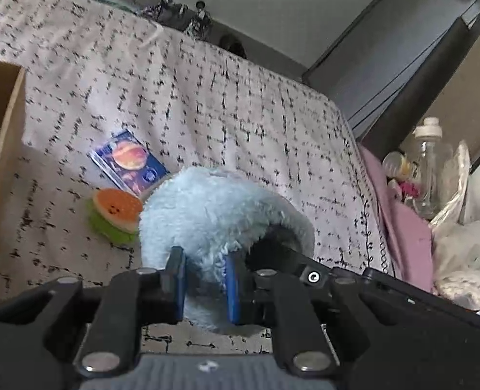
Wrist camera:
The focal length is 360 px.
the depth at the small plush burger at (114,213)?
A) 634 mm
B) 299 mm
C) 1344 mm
B)
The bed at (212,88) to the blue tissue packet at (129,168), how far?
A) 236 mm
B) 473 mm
A)
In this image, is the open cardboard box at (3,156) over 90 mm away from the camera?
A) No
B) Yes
B)
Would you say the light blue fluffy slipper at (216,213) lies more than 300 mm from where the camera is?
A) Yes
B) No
B)
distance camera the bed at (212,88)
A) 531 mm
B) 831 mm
A)
